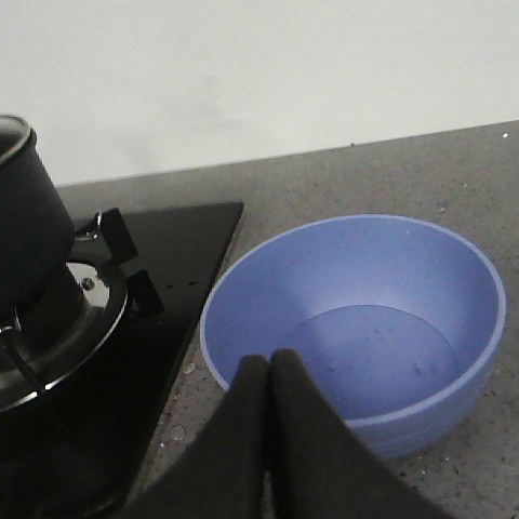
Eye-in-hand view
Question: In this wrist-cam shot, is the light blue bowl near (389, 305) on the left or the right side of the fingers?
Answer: right

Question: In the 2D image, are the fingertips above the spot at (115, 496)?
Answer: yes

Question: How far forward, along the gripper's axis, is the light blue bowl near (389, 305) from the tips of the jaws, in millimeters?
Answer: 197 millimeters

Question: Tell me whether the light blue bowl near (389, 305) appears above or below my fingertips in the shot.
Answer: above

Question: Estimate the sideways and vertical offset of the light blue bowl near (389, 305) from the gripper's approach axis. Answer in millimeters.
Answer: 75 millimeters to the right and 78 millimeters down

